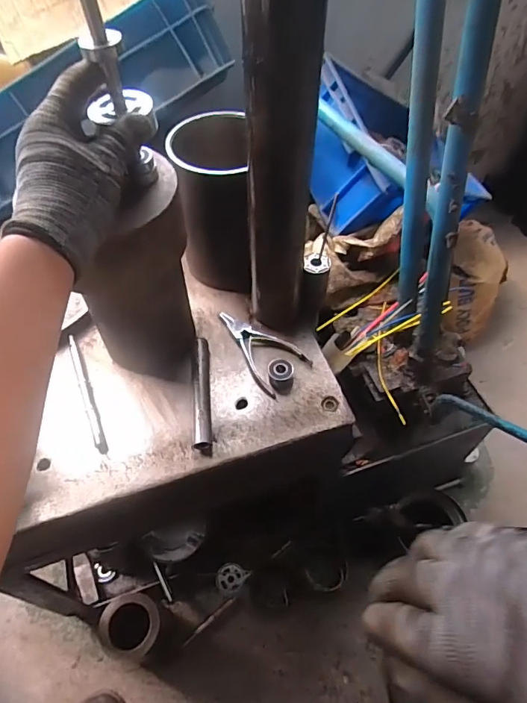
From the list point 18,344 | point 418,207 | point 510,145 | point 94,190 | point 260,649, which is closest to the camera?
point 18,344

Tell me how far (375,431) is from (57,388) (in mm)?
441

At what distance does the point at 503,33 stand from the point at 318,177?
68.3cm

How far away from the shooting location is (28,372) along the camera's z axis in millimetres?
290

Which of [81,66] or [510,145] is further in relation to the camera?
[510,145]

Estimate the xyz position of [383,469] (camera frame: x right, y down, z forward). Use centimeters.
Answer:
(21.6, 21.2, 83.0)

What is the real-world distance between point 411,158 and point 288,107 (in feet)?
0.623

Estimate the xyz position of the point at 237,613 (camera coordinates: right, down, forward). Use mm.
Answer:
(-45, 443, 777)

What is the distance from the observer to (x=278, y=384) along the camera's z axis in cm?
54.9

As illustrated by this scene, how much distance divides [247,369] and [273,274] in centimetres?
12.0

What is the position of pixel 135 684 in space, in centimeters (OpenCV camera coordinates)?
(-20.5, 53.3, 73.5)

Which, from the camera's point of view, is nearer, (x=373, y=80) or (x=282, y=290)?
(x=282, y=290)

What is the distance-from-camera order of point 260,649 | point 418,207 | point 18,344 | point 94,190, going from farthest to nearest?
point 260,649 → point 418,207 → point 94,190 → point 18,344

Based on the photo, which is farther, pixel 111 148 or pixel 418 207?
pixel 418 207

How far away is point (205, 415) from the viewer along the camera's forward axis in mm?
514

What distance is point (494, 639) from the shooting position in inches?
8.16

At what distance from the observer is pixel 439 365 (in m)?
0.669

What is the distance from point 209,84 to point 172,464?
489 mm

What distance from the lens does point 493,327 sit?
1175 mm

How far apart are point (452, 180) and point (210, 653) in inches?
30.86

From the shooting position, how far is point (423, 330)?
602 millimetres

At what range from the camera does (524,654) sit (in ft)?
0.662

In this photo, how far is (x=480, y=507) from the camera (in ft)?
2.918
